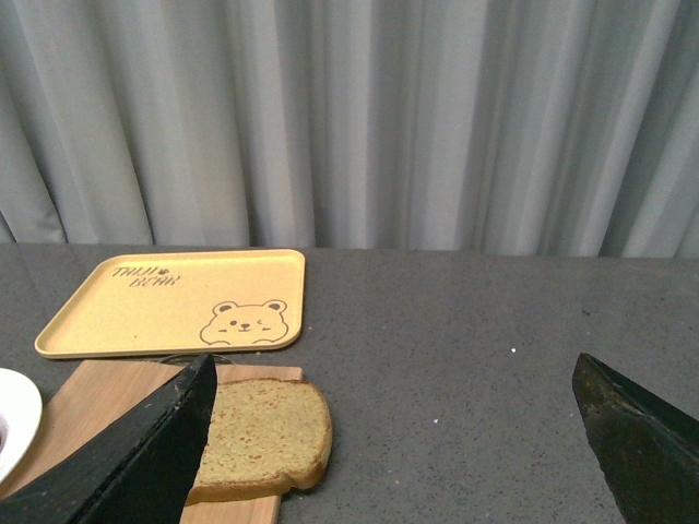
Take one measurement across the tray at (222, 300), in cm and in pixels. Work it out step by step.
Real size ≈ 30.9 cm
Edge pixels: (61, 308), (302, 298)
Size in the image = √((302 - 61)² + (308 - 298)²) = 241 px
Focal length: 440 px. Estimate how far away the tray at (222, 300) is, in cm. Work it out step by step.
Depth = focal length × real size / size in the image = 440 × 30.9 / 241 = 56.4 cm
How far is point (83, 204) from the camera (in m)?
0.68
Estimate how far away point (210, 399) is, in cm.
9.6
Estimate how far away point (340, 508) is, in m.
0.33
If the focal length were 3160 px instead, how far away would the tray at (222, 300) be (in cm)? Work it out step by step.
Depth = focal length × real size / size in the image = 3160 × 30.9 / 241 = 405.2 cm
